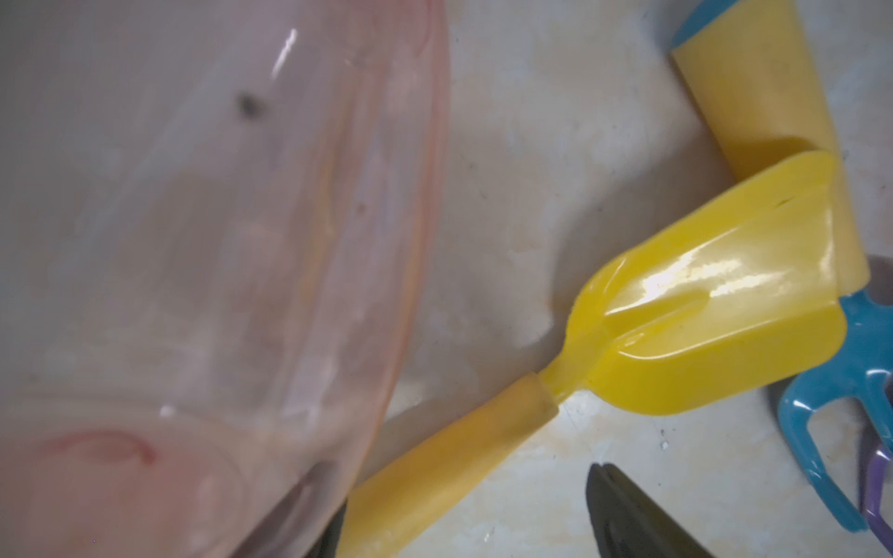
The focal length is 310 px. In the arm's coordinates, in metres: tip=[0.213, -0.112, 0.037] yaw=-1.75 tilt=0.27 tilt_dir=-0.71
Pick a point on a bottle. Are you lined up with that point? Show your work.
Bottle: pixel (192, 242)
Spot straight below the gripper: (449, 425)
Offset right in the image ≈ -0.076 m
Offset up in the image ≈ 0.065 m
Image right, in the arm's axes = (cos(yaw), sin(yaw)) = (cos(-1.75), sin(-1.75)) = (-0.178, -0.984)
Image up, in the arm's axes = (-sin(yaw), cos(yaw)) = (0.984, -0.178)
Move = offset right × image right + offset up × image up = -0.076 × (-0.178, -0.984) + 0.065 × (0.984, -0.178) = (0.077, 0.063) m
Target = tip + move = (0.213, -0.112) + (0.077, 0.063) = (0.290, -0.049) m
Length of the move = √(0.077² + 0.063²) = 0.099 m
Lined up (within 0.02 m)? 0.099 ≥ 0.02, so no
